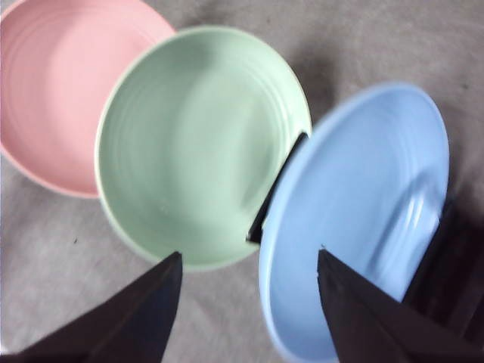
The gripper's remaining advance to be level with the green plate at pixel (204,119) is 7.6 inches.
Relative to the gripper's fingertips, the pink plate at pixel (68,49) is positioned 6.9 inches left, 2.8 inches up and 10.1 inches forward.
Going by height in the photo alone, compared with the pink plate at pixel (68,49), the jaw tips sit lower.
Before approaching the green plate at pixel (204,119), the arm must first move 1.5 inches left and 0.6 inches up.
